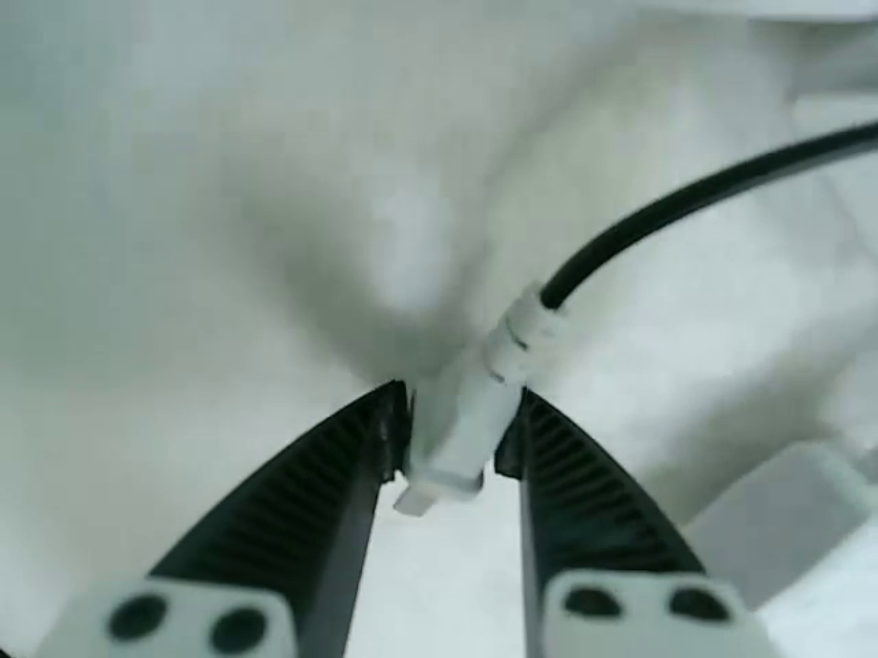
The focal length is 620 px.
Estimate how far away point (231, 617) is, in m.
0.071
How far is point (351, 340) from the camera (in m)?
0.117
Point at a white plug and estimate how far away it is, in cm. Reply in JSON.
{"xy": [464, 410], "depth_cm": 10.9}
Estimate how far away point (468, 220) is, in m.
0.103
